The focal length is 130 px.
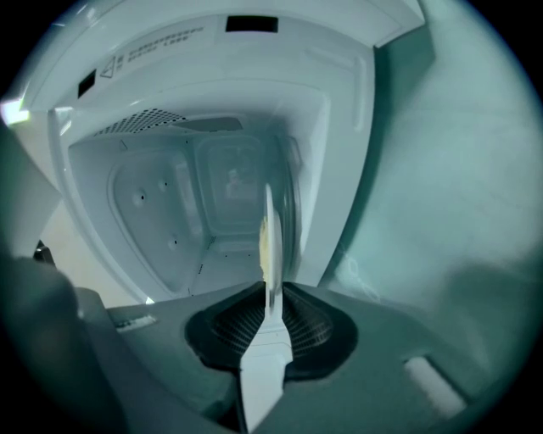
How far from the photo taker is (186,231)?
27.7cm

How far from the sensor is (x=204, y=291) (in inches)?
9.42

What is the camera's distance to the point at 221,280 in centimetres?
26.9

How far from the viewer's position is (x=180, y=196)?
253 mm

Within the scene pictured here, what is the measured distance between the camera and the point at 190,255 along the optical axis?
0.279 meters

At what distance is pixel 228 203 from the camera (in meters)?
0.315

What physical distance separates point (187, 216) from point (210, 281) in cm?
16.8

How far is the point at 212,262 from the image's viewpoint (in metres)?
0.309

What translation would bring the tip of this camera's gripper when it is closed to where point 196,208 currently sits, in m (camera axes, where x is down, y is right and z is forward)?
(-0.078, -0.191, 0.192)

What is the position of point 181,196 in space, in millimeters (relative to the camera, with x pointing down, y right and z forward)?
(-52, -212, 257)

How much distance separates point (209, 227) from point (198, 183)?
0.428ft

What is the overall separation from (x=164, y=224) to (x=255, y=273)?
223 mm

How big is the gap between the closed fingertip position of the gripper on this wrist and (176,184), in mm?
274

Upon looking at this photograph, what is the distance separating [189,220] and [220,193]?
0.350 ft

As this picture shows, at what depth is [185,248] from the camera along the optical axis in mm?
265

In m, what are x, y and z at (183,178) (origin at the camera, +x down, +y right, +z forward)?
(-0.090, -0.201, 0.245)

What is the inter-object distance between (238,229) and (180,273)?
7.41 inches

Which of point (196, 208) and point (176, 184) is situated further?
point (196, 208)

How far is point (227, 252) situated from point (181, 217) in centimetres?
15.2

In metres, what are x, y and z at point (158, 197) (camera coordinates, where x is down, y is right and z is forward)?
(-0.038, -0.210, 0.185)

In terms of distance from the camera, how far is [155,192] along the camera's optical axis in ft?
0.585
